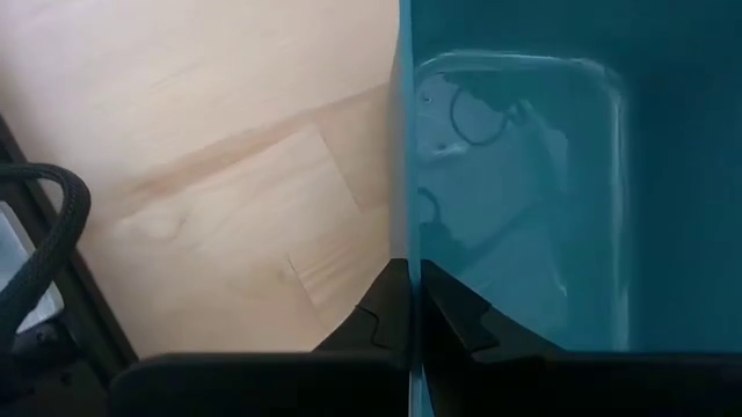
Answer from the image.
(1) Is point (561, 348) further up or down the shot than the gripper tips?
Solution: In the shot, point (561, 348) appears further down.
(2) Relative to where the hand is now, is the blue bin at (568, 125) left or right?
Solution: The answer is right.
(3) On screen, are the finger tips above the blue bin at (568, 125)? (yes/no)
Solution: No.
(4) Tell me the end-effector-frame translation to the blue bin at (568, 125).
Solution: Go 8.1 centimetres right, 3.3 centimetres up and 8.3 centimetres forward.
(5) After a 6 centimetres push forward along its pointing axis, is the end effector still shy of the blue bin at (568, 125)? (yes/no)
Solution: Yes
